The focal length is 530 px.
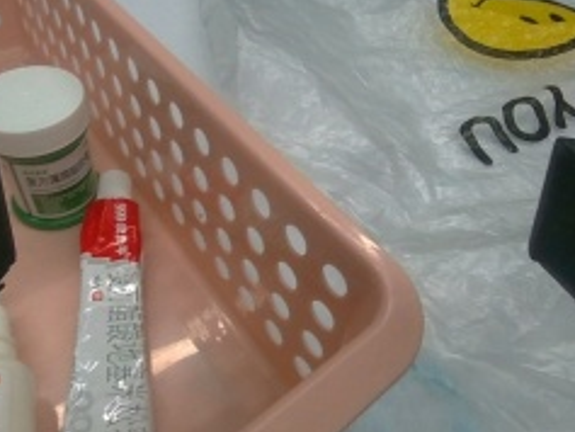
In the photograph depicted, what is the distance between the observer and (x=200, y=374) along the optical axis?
0.18 metres

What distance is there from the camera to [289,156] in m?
0.26

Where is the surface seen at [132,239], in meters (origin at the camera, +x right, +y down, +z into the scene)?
(-0.059, 0.009, 0.195)

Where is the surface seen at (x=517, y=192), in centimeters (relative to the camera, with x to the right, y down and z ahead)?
(10.8, -1.1, 25.6)

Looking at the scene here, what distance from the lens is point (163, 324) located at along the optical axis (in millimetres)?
192

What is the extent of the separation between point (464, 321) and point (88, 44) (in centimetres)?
18.4

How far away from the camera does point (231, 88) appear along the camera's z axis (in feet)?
0.94

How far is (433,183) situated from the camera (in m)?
0.25

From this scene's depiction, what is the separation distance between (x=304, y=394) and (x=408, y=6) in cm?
31.8

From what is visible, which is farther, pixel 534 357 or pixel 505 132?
pixel 505 132

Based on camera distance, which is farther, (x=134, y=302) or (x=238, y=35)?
(x=238, y=35)

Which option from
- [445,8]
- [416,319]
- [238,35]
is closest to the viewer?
[416,319]

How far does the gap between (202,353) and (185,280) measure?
1.22 inches

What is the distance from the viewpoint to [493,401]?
18.9 cm

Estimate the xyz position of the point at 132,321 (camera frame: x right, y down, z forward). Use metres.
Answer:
(-0.053, 0.036, 0.176)

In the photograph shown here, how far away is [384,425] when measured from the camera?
0.18 meters

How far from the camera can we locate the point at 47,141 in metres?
0.18

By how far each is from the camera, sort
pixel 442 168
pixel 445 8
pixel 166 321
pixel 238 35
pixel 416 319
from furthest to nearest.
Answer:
1. pixel 445 8
2. pixel 238 35
3. pixel 442 168
4. pixel 166 321
5. pixel 416 319

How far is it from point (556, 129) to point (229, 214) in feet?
0.67

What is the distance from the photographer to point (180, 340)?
0.619ft

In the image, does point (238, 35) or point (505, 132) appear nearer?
point (505, 132)

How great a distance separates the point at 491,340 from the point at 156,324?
4.88 inches

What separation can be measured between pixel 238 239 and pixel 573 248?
0.10 m
